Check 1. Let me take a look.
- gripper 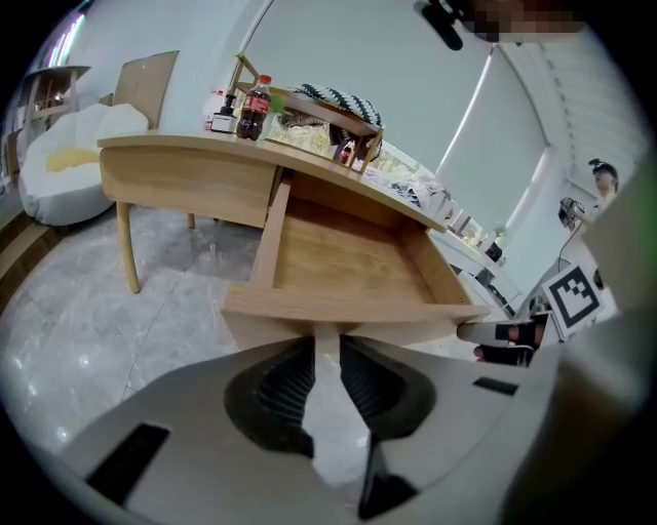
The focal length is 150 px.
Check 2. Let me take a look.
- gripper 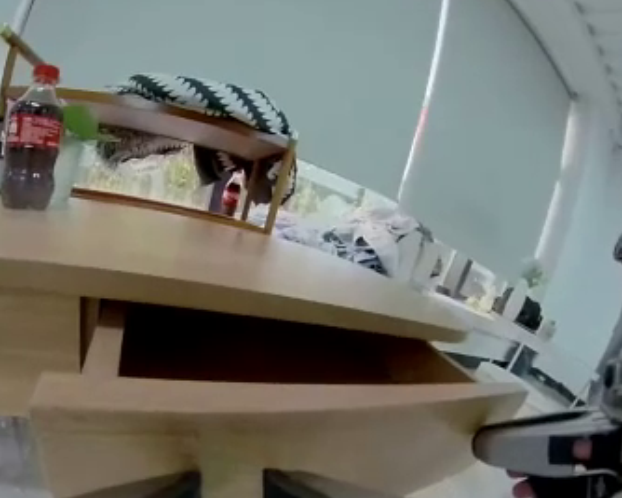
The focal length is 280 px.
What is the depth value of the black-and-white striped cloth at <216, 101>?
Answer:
55.4 cm
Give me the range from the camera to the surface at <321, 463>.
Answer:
9.9 cm
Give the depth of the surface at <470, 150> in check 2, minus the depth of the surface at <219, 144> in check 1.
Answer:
151.4 cm
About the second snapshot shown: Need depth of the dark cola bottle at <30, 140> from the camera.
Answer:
20.3 cm
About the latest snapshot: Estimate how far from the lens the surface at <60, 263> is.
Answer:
9.9 cm
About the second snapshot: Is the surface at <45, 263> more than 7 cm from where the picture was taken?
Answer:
yes
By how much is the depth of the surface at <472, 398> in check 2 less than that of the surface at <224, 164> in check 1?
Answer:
3.8 cm
